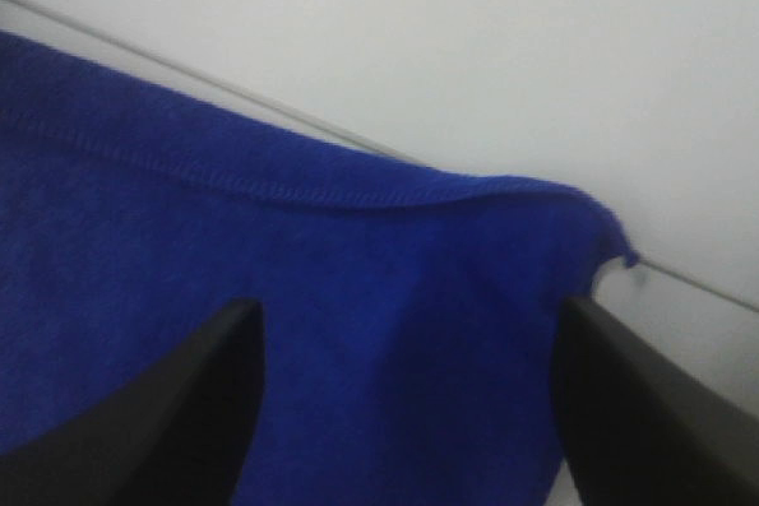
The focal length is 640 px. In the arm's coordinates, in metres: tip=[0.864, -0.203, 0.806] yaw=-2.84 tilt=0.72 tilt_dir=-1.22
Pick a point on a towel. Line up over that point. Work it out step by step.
Towel: pixel (410, 283)
Spot straight below the gripper: (410, 366)
Offset right in the image ≈ 0.000 m
Offset up in the image ≈ 0.023 m
Image right, in the arm's axes = (cos(yaw), sin(yaw)) = (cos(-2.84), sin(-2.84)) = (-0.955, -0.297)
Image up, in the arm's axes = (-sin(yaw), cos(yaw)) = (0.297, -0.955)
Move = offset right · image right + offset up · image up = 0.000 · (-0.955, -0.297) + 0.023 · (0.297, -0.955) = (0.007, -0.022) m
Goal = tip + move = (0.864, -0.203) + (0.007, -0.022) = (0.871, -0.225) m
Length of the move = √(0.007² + (-0.022)²) = 0.023 m
Lined up before moving (within 0.02 m)? 0.023 ≥ 0.02, so no
